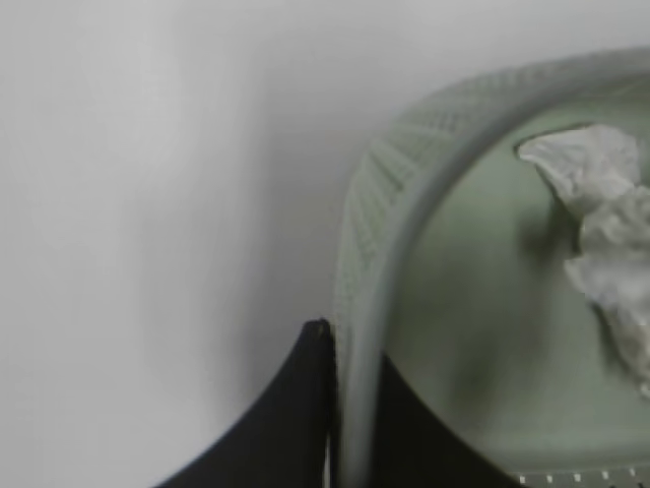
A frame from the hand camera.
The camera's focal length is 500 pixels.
| pixel [181, 195] camera range | 8.0 inches. |
| pixel [233, 416] distance from lens | 9.4 inches. |
| distance from camera to pixel [70, 310] | 8.5 inches. |
| distance camera to pixel [232, 322] | 8.8 inches. |
